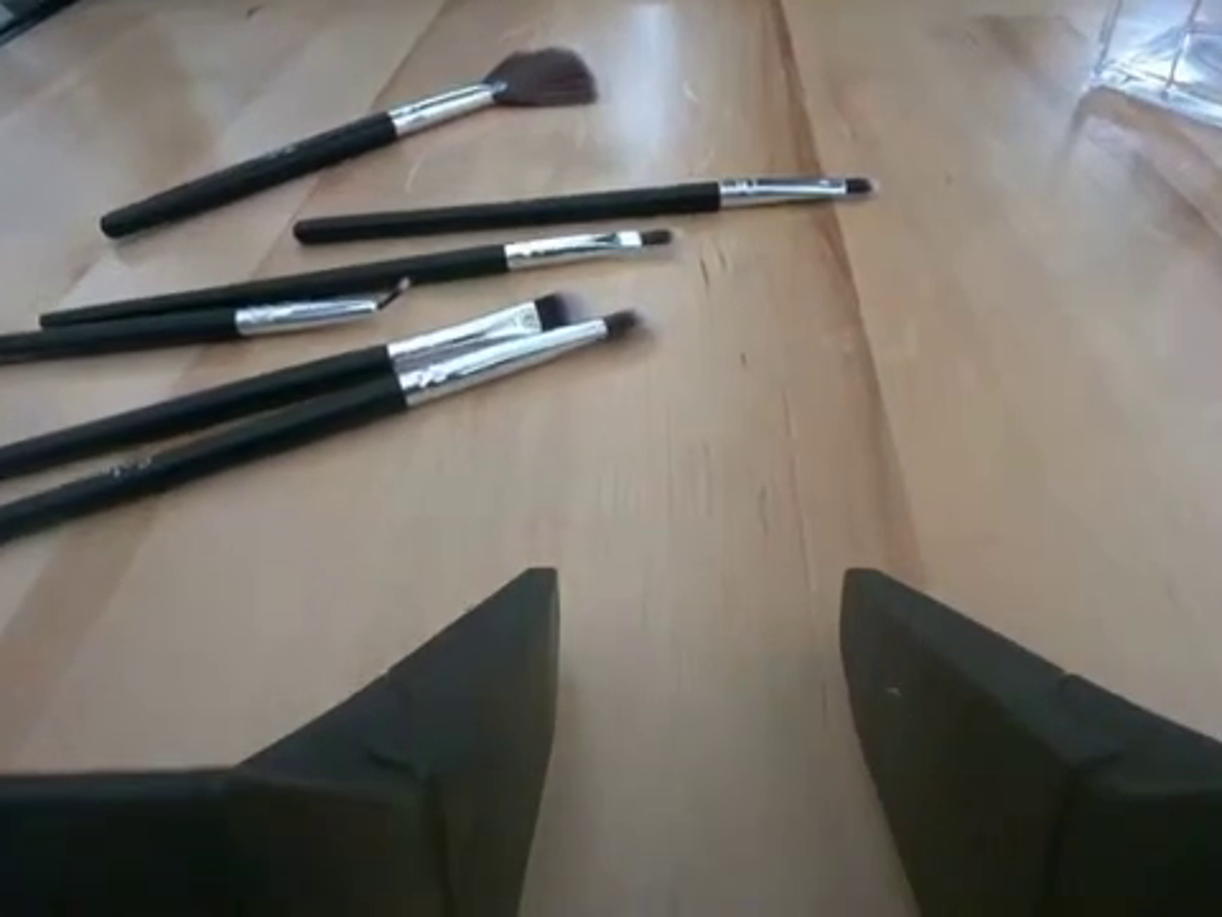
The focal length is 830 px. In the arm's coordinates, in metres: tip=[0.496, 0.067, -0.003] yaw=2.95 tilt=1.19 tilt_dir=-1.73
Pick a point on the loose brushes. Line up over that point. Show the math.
Loose brushes: at (276, 322)
Where the gripper would land: (712, 643)
Error right in the image ≈ -0.088 m
Error up in the image ≈ 0.084 m
Image right, in the arm's axes = (cos(yaw), sin(yaw)) = (cos(2.95), sin(2.95)) = (-0.982, 0.190)
Image up, in the arm's axes = (-sin(yaw), cos(yaw)) = (-0.190, -0.982)
Move = error right × image right + error up × image up = -0.088 × (-0.982, 0.190) + 0.084 × (-0.190, -0.982) = (0.070, -0.099) m
Target = tip + move = (0.496, 0.067) + (0.070, -0.099) = (0.566, -0.032) m
Length of the move = √(0.070² + (-0.099)²) = 0.121 m
Lined up already (within 0.02 m)? 0.121 ≥ 0.02, so no
